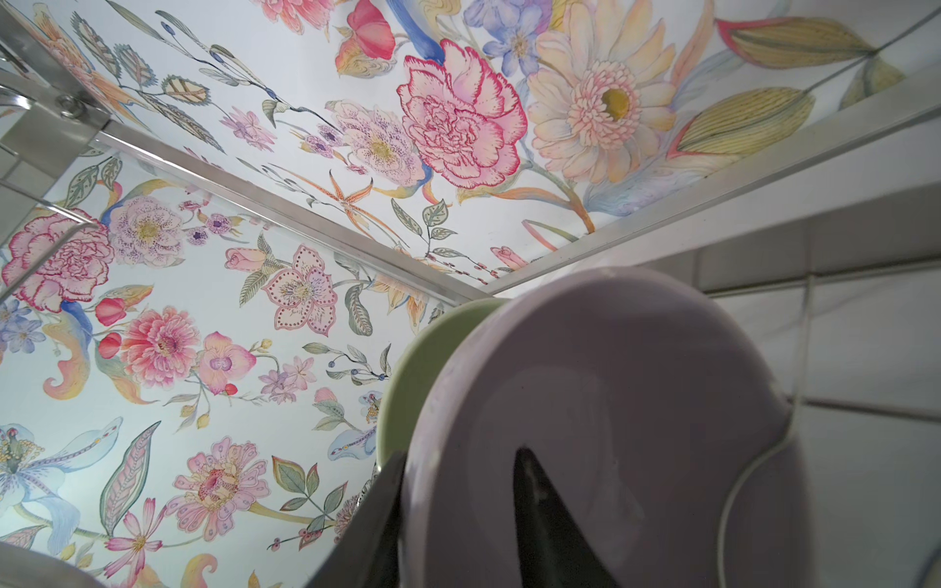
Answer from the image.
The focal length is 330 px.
Tell me whether the jaws would still fall short of the pale green bowl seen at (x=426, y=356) once pushed 7 cm along their axis. (Y/N) N
Is the pale green bowl on the left or right of the gripper as seen in the photo? left
